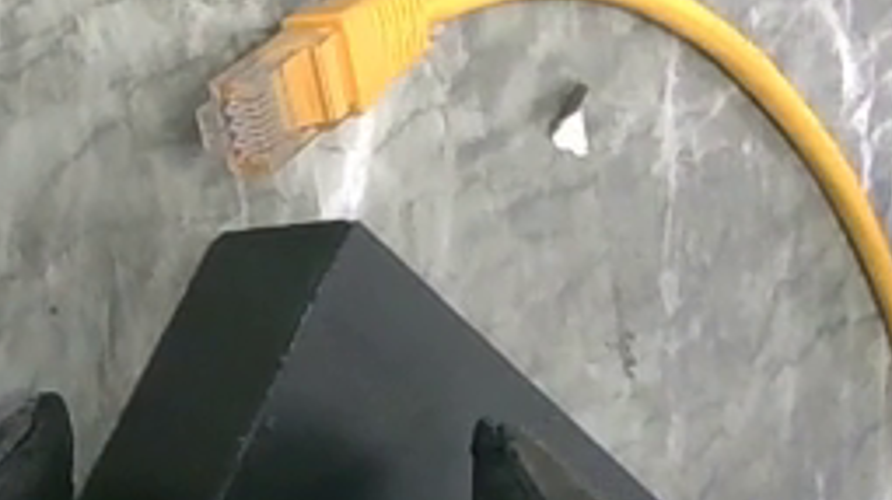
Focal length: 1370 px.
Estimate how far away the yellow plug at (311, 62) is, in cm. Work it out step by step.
Actual size ≈ 1.5 cm
Edge pixels: (284, 21), (348, 117)
Apparent size = √((348 − 284)² + (117 − 21)²) = 115 px
Distance = focal length × actual size / apparent size = 1370 × 1.5 / 115 = 17.9 cm
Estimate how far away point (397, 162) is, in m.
0.193
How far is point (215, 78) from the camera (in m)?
0.170
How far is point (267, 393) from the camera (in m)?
0.143
